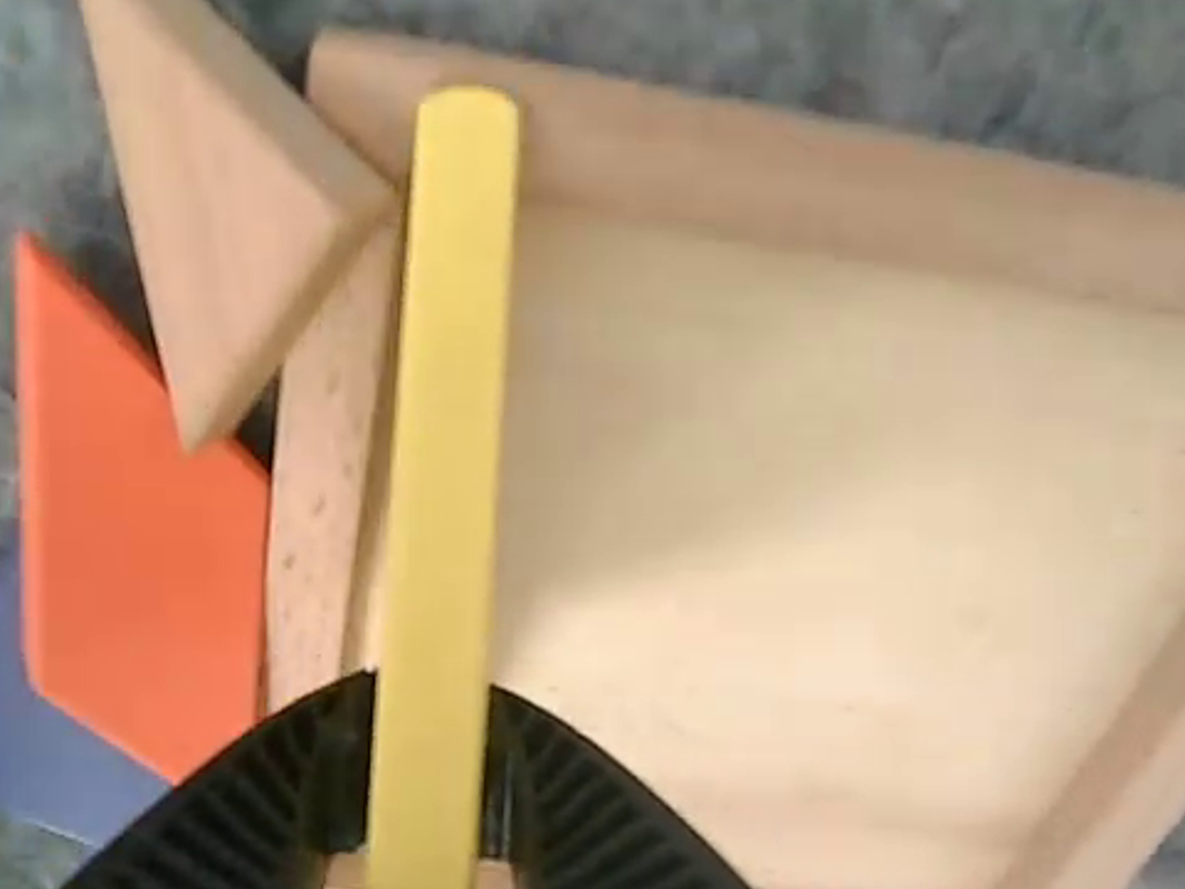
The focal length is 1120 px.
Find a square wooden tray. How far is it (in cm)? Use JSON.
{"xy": [801, 169], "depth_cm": 10.3}
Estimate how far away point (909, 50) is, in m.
0.106
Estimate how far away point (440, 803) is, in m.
0.103
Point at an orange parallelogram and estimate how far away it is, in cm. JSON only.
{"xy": [137, 542], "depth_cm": 12.6}
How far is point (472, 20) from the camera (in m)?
0.106
